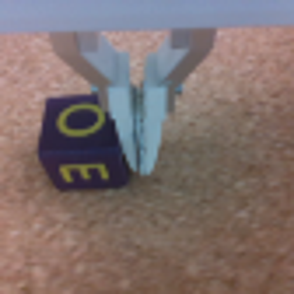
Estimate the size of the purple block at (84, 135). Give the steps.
True size ≈ 4.3 cm
Edges: (84, 96), (84, 187)
Size in pixels = 187 − 96 = 91 px
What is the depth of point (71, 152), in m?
0.157
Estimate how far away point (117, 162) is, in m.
0.166
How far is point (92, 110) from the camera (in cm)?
16.6
